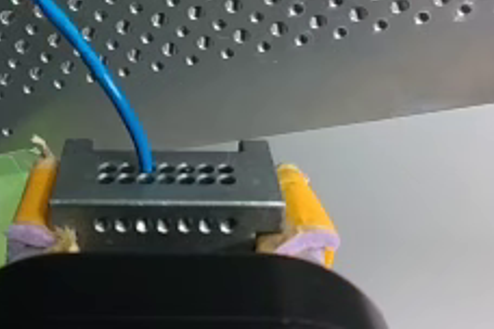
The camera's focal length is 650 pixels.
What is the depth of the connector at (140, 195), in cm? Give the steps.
Actual size: about 4.1 cm
Edges: (53, 194), (282, 197)
Apparent size = sqrt((282 - 53)^2 + (197 - 194)^2) = 229 px
Distance = focal length * actual size / apparent size = 650 * 4.1 / 229 = 11.6 cm
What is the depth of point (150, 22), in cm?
34.8
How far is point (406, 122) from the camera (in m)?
0.40
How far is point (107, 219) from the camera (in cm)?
11.7
